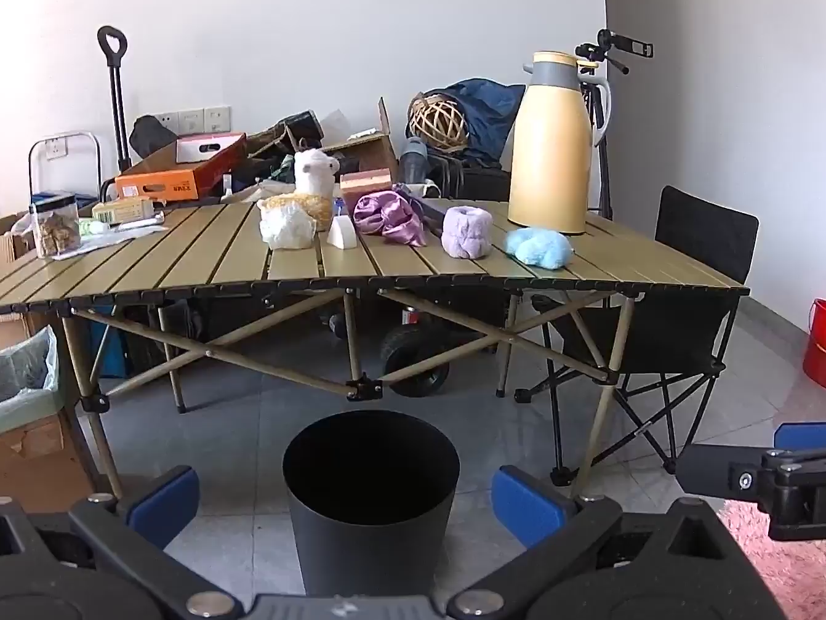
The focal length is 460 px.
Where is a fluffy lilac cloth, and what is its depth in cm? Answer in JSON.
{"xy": [467, 224], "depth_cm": 50.9}
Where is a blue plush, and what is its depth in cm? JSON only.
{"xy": [546, 249], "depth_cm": 49.9}
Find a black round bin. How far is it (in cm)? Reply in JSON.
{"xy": [372, 479], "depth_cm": 69.0}
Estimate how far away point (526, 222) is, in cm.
71.2
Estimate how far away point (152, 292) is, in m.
0.45
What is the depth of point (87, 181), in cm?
131.4
